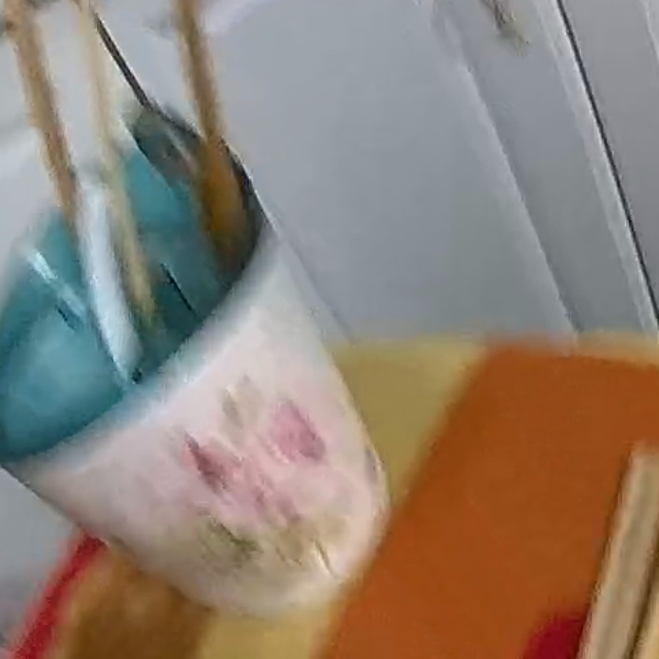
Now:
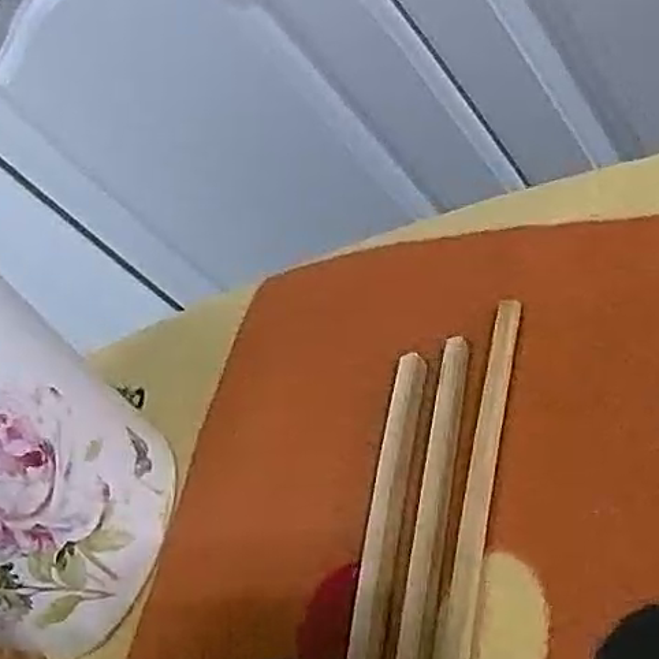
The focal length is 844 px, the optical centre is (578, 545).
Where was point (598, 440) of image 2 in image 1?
out of view
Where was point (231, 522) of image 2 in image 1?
[453, 547]
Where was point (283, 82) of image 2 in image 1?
[465, 141]
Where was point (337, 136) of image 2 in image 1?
[496, 203]
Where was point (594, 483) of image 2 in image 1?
out of view
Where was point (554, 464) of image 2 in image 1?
out of view
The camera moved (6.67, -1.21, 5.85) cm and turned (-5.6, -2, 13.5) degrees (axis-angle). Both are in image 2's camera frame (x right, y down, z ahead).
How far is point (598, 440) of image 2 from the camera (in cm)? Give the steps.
Same point in image 1: out of view, so can't triangulate
Estimated depth ≈ 18.6 cm
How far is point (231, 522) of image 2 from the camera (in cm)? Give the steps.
Same point in image 1: (453, 547)
Lens distortion: too large to triangulate
Estimated depth ≈ 23.3 cm
